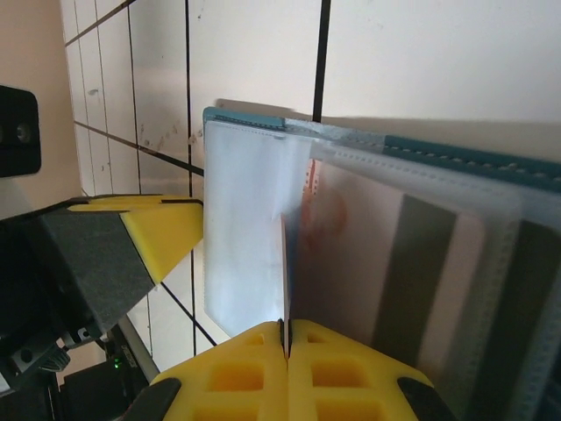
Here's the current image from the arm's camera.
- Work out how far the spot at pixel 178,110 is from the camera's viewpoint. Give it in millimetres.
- 197 mm
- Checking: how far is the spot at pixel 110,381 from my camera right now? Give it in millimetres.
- 366 mm
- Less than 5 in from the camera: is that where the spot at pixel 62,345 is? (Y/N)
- N
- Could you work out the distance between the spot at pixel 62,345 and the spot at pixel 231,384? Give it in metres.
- 0.15 m
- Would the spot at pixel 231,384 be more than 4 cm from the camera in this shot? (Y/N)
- Y
